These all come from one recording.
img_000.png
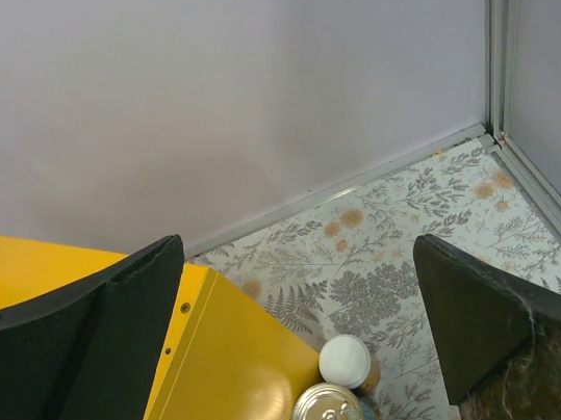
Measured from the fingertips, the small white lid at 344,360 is 414mm away.
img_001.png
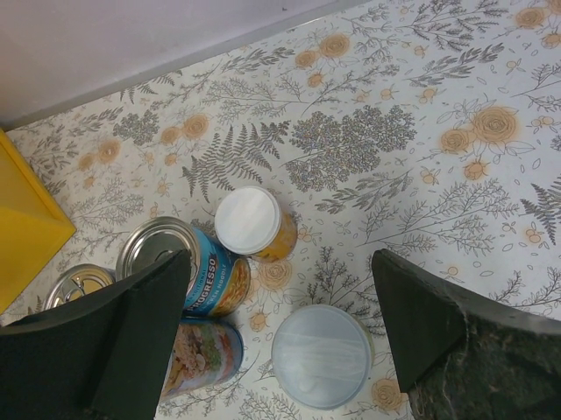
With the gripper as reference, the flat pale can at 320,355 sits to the right.
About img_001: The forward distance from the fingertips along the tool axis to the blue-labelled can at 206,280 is 63mm.
